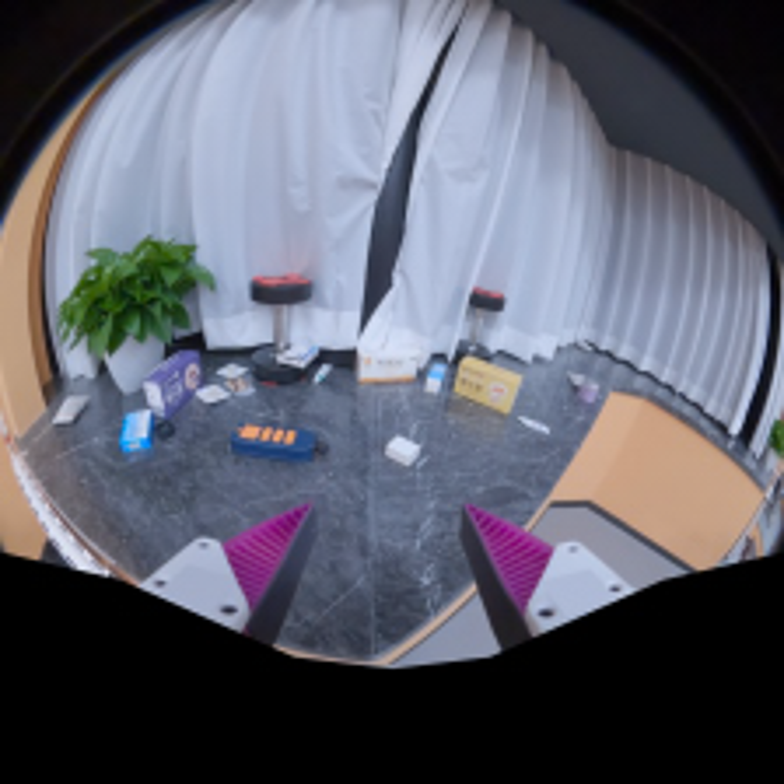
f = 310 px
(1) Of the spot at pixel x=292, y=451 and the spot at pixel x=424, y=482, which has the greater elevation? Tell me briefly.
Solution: It's the spot at pixel x=292, y=451.
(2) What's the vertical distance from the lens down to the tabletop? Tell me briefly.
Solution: It's 39.5 cm up.
